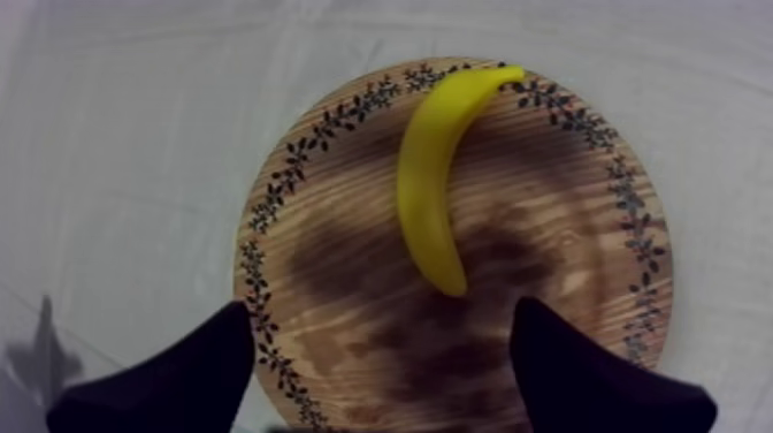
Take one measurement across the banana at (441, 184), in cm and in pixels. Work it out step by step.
Physical size ≈ 12.7 cm
Edges: (419, 269), (473, 70)
Size in the image = √((473 - 419)² + (269 - 70)²) = 206 px
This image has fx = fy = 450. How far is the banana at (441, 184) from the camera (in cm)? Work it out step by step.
Depth = focal length · physical size / size in the image = 450 · 12.7 / 206 = 27.7 cm
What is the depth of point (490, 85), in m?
0.263
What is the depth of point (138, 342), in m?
0.350
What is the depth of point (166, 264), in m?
0.345
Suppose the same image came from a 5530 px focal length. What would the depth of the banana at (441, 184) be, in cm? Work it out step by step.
Depth = focal length · physical size / size in the image = 5530 · 12.7 / 206 = 340.9 cm
